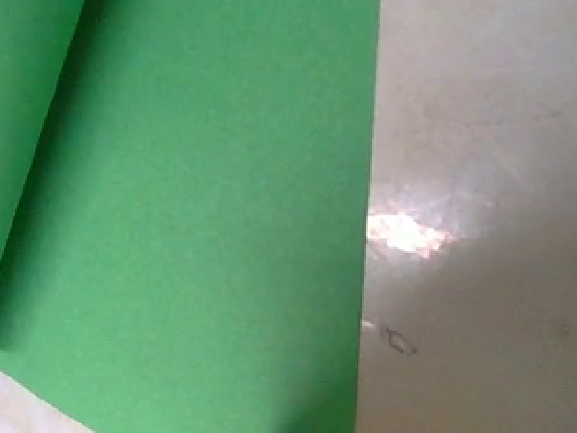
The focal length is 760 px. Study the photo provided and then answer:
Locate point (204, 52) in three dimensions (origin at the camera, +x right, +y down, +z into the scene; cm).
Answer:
(-0.9, -1.7, 7.8)

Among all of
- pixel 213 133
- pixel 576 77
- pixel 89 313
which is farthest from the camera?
pixel 89 313

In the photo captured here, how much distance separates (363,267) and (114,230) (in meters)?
0.037

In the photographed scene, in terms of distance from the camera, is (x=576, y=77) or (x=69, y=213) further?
(x=69, y=213)

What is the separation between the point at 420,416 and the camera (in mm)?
76

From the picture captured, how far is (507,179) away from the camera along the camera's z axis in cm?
6.3

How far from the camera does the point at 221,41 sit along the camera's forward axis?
7.6cm

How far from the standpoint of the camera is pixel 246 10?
0.073 meters

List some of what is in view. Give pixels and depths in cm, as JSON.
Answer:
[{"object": "sheet", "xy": [133, 35], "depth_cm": 8.2}]

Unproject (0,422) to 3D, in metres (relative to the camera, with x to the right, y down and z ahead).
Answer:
(-0.054, 0.039, 0.140)

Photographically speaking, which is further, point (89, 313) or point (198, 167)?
point (89, 313)

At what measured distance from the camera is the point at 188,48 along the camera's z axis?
0.079m

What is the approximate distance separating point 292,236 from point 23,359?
66 millimetres

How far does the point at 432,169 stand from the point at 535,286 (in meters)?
0.013

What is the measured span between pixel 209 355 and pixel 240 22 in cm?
4.1

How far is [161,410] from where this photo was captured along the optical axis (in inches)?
4.07

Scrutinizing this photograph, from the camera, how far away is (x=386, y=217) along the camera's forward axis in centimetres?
7.1

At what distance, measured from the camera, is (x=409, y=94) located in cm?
6.6
